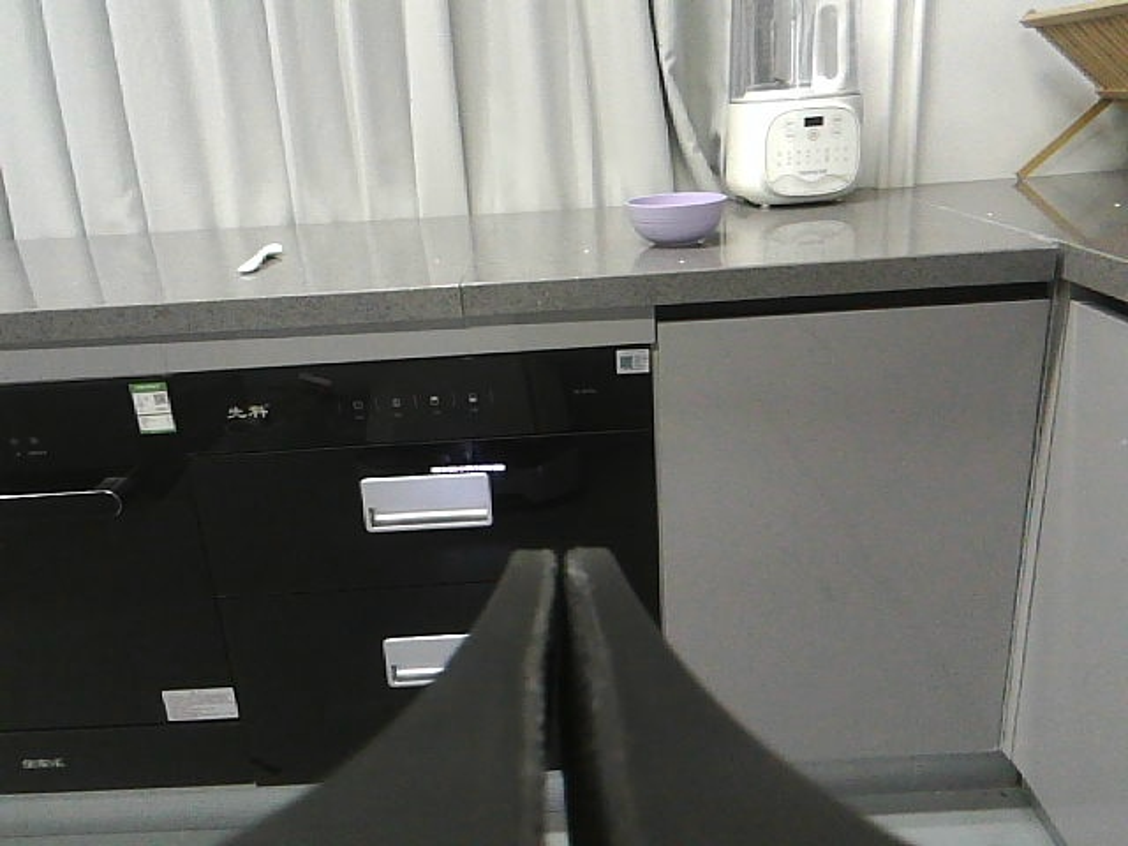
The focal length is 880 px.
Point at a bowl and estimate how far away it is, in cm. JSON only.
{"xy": [679, 219], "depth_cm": 112.0}
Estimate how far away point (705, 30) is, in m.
1.555
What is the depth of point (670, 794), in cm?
6.6
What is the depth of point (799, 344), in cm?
105.4
